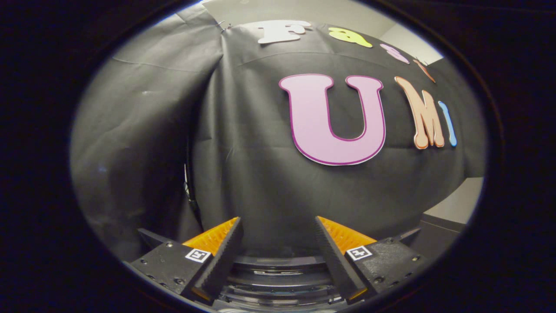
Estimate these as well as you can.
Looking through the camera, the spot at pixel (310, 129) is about 0.341 metres away.
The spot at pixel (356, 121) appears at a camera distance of 0.329 metres.
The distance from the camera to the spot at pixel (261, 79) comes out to 0.355 metres.
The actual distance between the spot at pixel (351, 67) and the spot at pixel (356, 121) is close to 0.237 metres.
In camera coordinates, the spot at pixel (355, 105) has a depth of 0.328 metres.
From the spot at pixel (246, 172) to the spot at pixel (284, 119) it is 0.182 metres.
